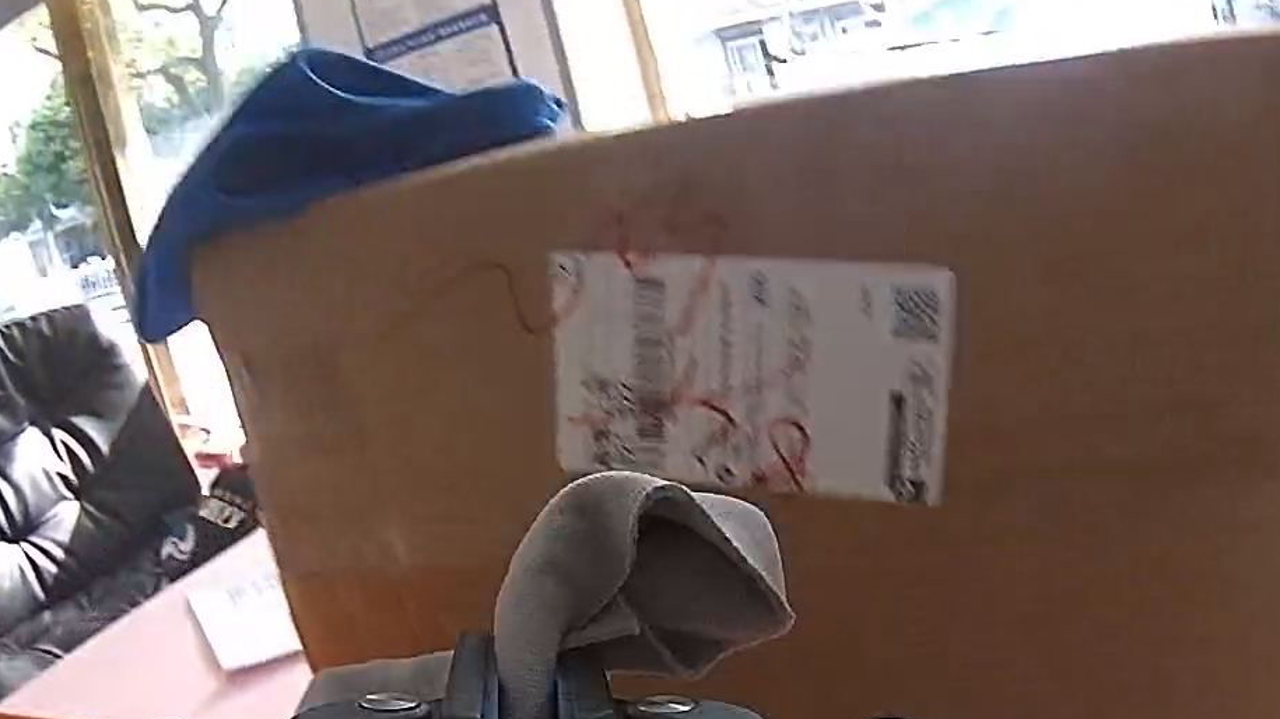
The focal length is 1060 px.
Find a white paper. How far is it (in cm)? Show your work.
Location: (721, 371)
Edge pixels: (555, 364), (949, 386)
Apparent span = √((949 - 555)² + (386 - 364)²) = 395 px
Actual span ≈ 13.0 cm
Depth = focal length × actual span / apparent span = 1060 × 13.0 / 395 = 34.9 cm
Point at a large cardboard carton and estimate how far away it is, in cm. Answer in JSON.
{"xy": [1086, 567], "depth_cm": 30.7}
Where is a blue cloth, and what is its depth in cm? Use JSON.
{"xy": [323, 125], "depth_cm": 37.7}
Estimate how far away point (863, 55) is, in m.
3.332
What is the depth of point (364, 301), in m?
0.376
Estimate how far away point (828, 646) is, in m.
0.350
